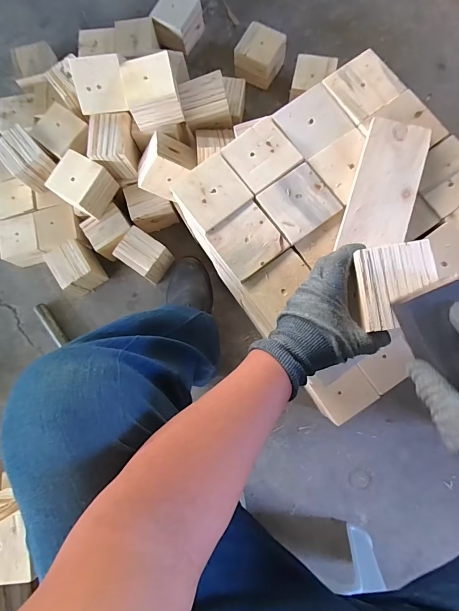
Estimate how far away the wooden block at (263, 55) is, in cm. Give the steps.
Opposite edges: (275, 29), (248, 83)
True span: about 14.7 cm
Span in the image = sqrt((275 - 248)^2 + (83 - 29)^2) = 60 px
Focal length: about 350 px
Depth = focal length * true span / span in the image = 350 * 14.7 / 60 = 85.8 cm
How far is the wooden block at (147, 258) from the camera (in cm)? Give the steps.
Opposite edges: (122, 239), (167, 271)
True span: about 12.4 cm
Span in the image = sqrt((167 - 122)^2 + (271 - 239)^2) = 55 px
Depth = focal length * true span / span in the image = 350 * 12.4 / 55 = 78.9 cm
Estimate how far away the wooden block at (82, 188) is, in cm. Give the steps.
Opposite edges: (56, 166), (111, 202)
True span: about 14.0 cm
Span in the image = sqrt((111 - 56)^2 + (202 - 166)^2) = 66 px
Depth = focal length * true span / span in the image = 350 * 14.0 / 66 = 74.2 cm
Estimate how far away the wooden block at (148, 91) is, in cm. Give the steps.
Opposite edges: (136, 58), (157, 130)
True span: about 14.1 cm
Span in the image = sqrt((157 - 136)^2 + (130 - 58)^2) = 75 px
Depth = focal length * true span / span in the image = 350 * 14.1 / 75 = 65.8 cm
